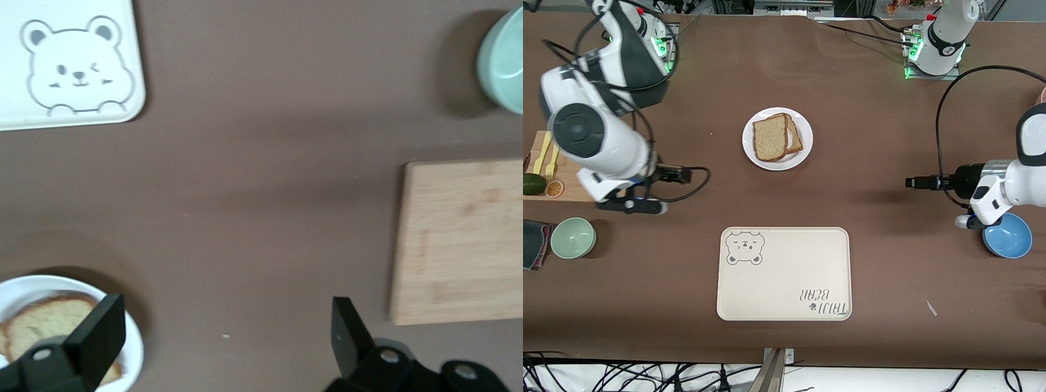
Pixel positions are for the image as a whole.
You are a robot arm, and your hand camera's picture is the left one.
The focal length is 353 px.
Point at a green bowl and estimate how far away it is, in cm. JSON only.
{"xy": [514, 60], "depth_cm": 39.5}
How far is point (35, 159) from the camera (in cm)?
41.9
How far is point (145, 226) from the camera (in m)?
0.451
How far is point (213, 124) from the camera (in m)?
0.416
